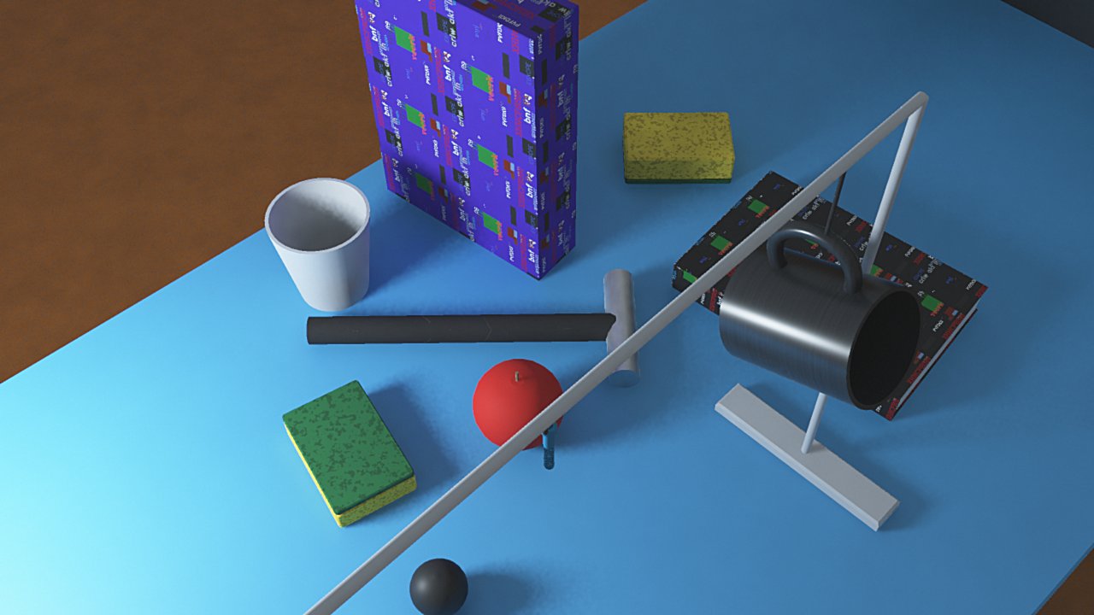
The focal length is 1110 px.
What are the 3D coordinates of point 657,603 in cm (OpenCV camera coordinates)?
(8.2, 21.9, 82.2)

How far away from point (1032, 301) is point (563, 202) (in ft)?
1.41

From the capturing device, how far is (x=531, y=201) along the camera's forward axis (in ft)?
3.08

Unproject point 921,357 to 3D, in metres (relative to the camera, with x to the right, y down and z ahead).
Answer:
(0.310, 0.041, 0.919)

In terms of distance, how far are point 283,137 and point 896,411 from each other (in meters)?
1.42

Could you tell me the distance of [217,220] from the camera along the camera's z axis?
1917 millimetres

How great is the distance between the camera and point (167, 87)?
2137mm

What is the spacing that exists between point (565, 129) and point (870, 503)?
0.38 meters

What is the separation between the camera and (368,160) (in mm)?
2007

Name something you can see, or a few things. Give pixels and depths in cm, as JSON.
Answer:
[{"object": "cup", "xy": [319, 228], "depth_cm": 100.3}, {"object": "bolt", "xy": [549, 447], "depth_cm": 49.4}]

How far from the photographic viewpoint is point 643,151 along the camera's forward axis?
1.07 metres

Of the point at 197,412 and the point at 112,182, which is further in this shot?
the point at 112,182

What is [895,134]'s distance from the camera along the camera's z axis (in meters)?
1.13

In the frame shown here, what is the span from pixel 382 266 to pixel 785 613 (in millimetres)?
472

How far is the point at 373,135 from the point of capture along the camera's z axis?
204.7 cm

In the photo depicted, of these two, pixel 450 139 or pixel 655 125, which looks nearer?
pixel 450 139

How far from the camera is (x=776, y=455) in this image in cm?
89.6

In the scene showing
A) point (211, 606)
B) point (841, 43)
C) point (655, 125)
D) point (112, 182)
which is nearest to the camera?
point (211, 606)
